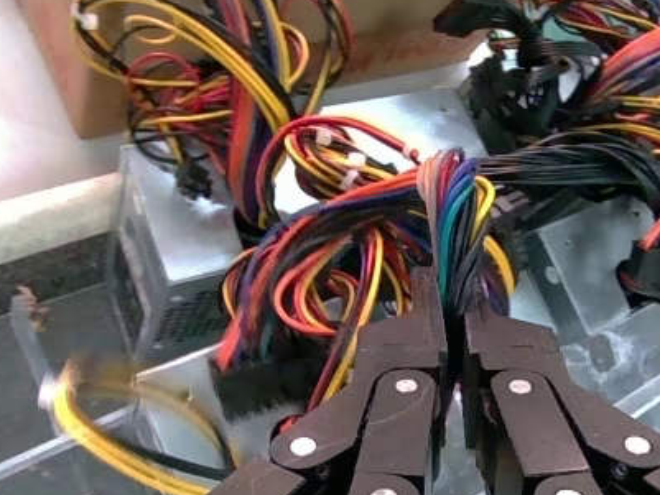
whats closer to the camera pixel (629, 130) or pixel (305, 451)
Of pixel (305, 451) and pixel (629, 130), the one nearer the lens is pixel (305, 451).

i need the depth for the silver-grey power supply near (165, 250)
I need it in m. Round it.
The picture puts the silver-grey power supply near (165, 250) at a depth of 0.29 metres.

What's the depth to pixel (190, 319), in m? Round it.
The estimated depth of pixel (190, 319) from the camera is 0.33 metres.

